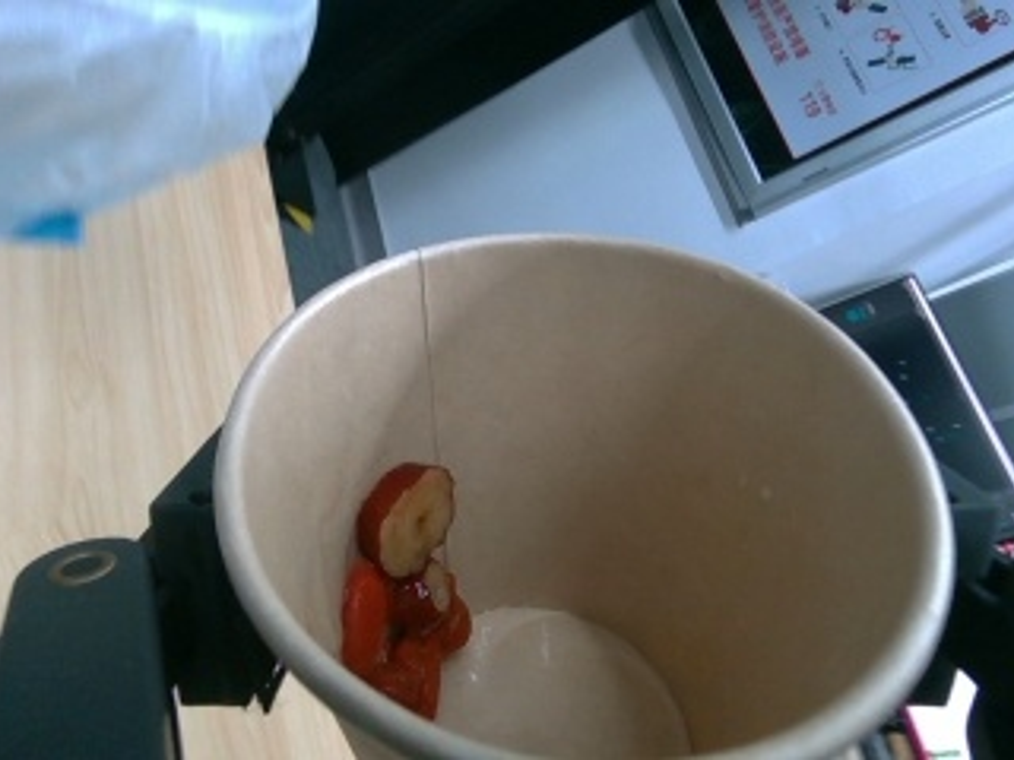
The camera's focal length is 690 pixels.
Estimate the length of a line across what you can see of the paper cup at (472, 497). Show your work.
True size: about 7.1 cm
Edge pixels: (217, 497), (942, 497)
Size in pixels = 942 - 217 = 725 px
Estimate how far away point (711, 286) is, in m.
0.094
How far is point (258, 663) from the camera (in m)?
0.075
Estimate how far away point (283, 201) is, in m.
1.650
